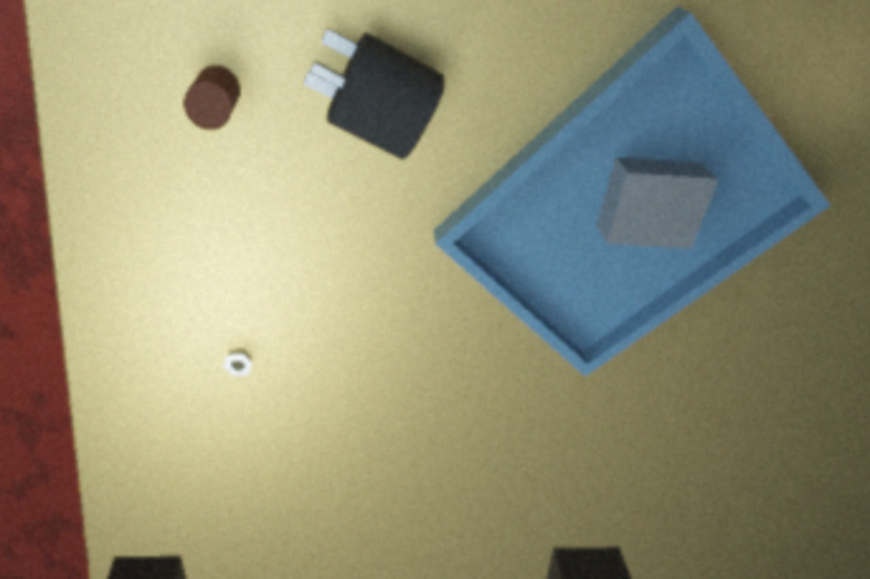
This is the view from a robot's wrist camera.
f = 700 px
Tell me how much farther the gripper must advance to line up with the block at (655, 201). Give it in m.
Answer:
around 0.271 m
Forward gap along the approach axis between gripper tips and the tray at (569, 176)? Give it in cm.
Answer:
around 29.4 cm
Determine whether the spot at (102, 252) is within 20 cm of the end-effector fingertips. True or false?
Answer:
false
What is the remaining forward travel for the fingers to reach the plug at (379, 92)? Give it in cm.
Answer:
around 26.0 cm
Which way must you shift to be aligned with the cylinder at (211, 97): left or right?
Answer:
left
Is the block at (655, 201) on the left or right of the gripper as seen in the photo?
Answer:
right
